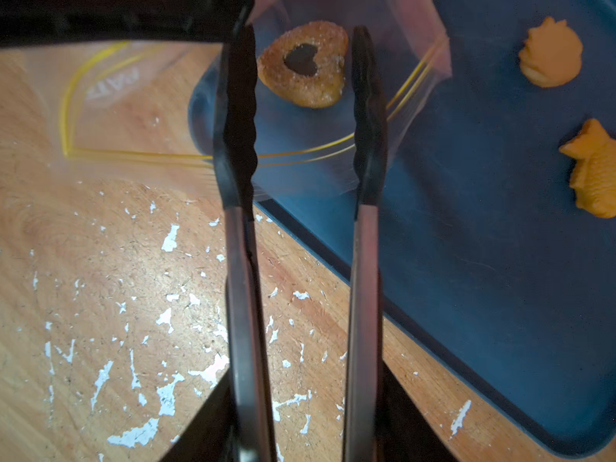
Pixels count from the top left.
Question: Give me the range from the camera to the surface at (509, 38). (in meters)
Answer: The surface at (509, 38) sits about 0.181 m away.

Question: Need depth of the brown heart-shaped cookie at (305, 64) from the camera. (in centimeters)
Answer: Its depth is about 16.8 cm.

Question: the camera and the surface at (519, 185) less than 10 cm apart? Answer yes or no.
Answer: no

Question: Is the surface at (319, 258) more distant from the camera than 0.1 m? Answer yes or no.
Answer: yes

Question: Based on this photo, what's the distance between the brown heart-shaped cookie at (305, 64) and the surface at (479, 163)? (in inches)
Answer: Around 5.5 in, point to point.

